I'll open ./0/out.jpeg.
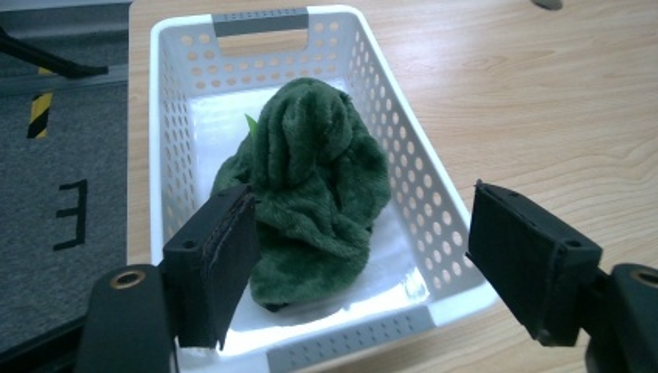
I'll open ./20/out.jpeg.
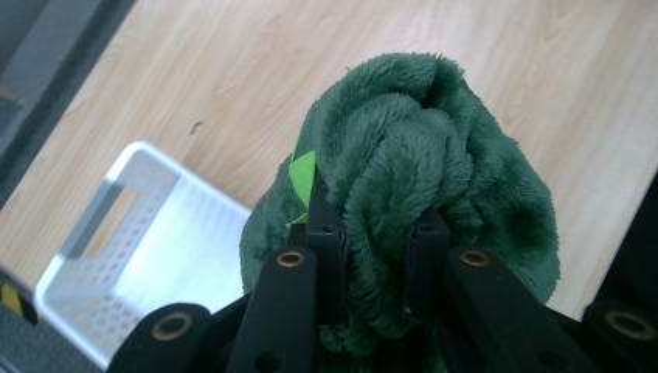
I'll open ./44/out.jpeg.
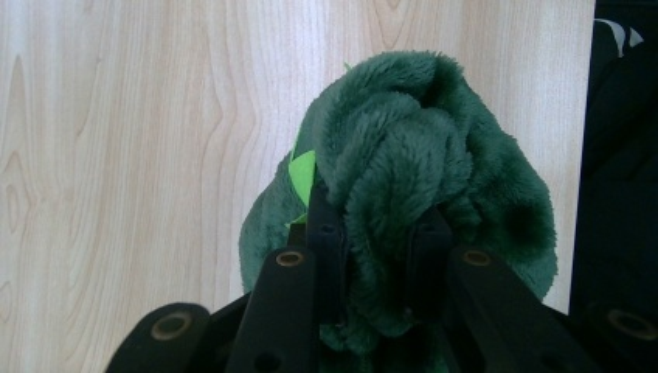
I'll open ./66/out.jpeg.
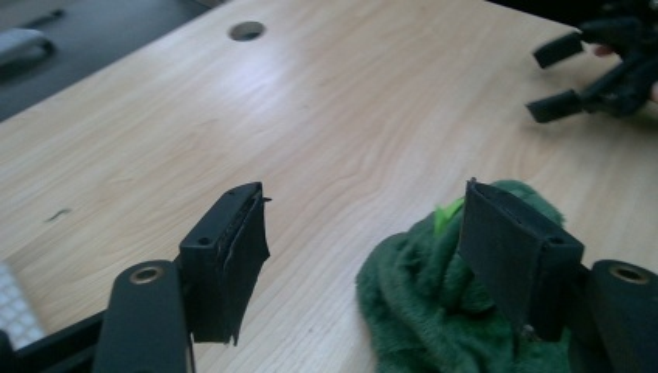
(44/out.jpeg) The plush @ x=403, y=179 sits 8.0 cm from the camera.
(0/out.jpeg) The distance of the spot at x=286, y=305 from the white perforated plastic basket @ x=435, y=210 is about 12.0 cm.
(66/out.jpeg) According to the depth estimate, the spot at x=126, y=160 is 32.6 cm from the camera.
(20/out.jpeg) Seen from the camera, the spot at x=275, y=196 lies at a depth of 11.8 cm.
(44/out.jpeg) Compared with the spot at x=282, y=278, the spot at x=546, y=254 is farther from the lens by 2.5 cm.
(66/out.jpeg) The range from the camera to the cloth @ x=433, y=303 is 16.4 cm.
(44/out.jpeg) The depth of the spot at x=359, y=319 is 8.3 cm.
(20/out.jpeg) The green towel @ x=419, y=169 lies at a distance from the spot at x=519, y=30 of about 35.2 cm.
